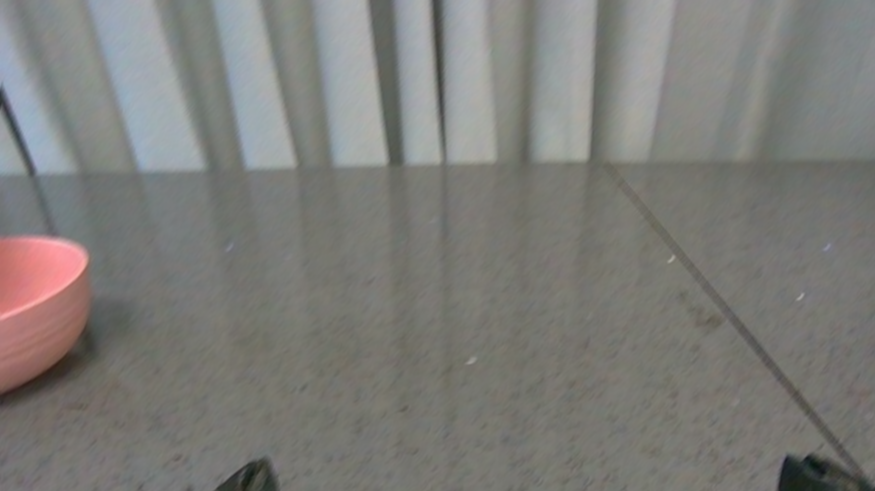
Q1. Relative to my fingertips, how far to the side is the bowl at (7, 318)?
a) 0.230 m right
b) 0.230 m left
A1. b

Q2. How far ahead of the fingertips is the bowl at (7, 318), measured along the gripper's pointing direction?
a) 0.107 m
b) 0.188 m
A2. b

